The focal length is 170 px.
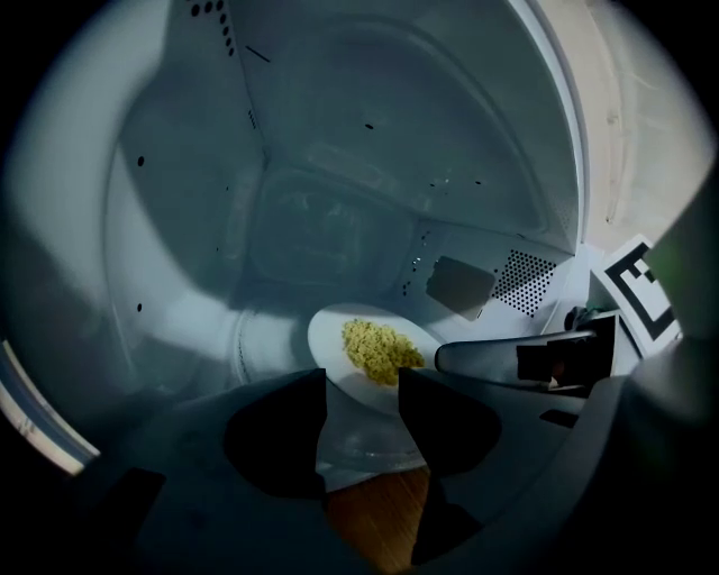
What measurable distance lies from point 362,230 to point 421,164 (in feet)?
0.509

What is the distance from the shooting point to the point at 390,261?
32.9cm

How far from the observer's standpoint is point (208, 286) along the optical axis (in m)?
0.134

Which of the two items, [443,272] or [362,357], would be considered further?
[443,272]

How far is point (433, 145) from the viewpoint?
0.105 m

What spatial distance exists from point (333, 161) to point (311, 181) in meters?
0.052

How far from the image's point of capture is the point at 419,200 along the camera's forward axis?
0.759 feet

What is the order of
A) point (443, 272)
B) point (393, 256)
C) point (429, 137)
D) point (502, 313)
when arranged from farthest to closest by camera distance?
point (393, 256) > point (443, 272) > point (502, 313) > point (429, 137)

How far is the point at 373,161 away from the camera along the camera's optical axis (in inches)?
6.39

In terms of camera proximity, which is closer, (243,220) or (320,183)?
(243,220)

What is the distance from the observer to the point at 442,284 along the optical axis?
0.834 ft

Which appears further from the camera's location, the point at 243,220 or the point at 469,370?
the point at 243,220

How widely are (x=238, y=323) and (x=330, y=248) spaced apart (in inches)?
7.05

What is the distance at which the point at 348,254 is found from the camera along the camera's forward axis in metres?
0.291

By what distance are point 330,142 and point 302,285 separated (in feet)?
0.666

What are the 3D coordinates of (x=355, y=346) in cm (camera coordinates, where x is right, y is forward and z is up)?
(-0.5, 13.4, -4.8)

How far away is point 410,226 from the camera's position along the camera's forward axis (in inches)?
12.20

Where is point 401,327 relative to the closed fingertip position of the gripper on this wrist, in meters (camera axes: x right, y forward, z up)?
(0.033, 0.057, 0.013)

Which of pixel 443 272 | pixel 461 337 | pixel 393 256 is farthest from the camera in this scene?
pixel 393 256

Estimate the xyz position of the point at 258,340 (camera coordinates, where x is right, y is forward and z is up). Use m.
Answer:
(-0.089, 0.131, -0.047)

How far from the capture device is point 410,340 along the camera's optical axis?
15.5 centimetres

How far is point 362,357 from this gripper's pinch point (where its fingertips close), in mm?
20

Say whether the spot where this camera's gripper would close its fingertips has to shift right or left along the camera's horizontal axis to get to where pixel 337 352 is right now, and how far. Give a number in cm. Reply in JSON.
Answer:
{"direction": "left", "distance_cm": 2.9}

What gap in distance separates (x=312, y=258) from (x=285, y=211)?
0.274ft

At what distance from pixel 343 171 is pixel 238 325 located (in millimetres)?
221

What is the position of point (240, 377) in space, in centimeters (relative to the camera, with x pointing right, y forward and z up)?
(-7.8, 8.9, -5.9)
